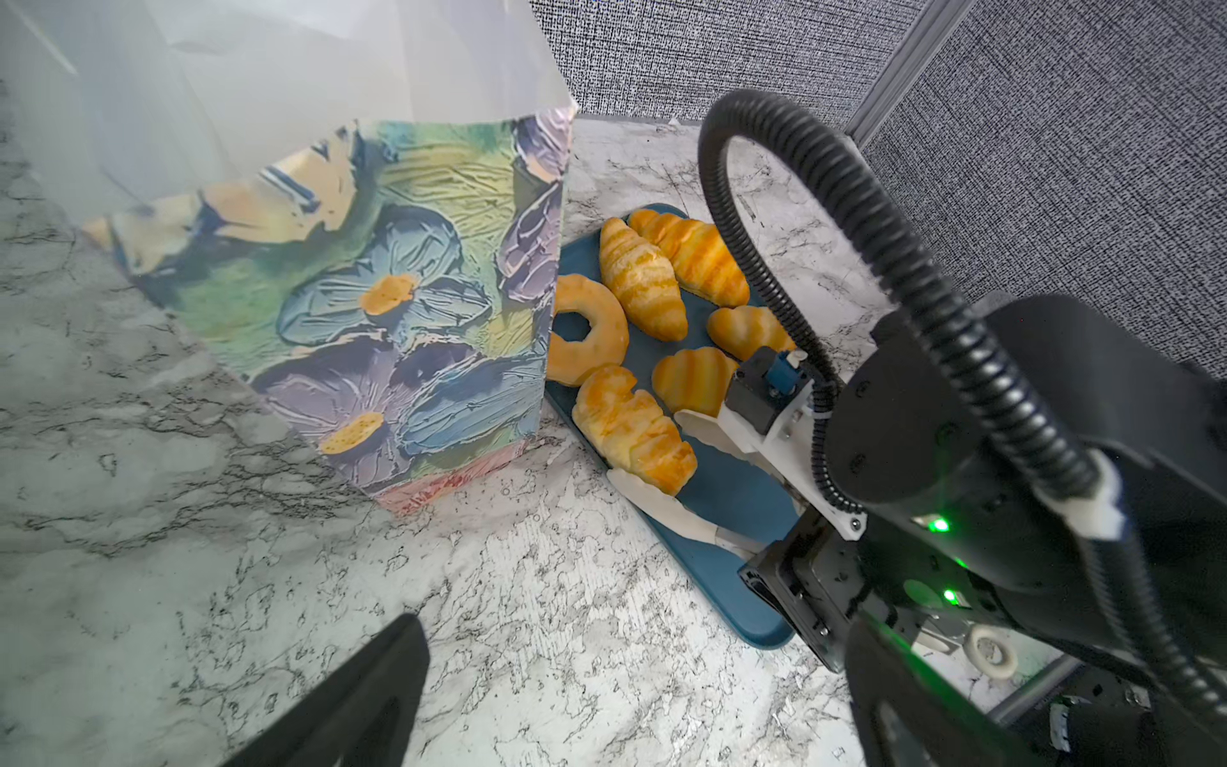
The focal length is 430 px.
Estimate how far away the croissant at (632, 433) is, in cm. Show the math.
Physical size ≈ 11.0 cm
Edge pixels: (587, 378), (679, 490)
Size in pixels = √((679 - 587)² + (490 - 378)²) = 145 px
Distance from the camera = focal length × physical size / size in pixels = 430 × 11.0 / 145 = 32.6 cm
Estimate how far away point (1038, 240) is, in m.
0.575
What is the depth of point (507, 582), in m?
0.309
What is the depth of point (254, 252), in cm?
9.9
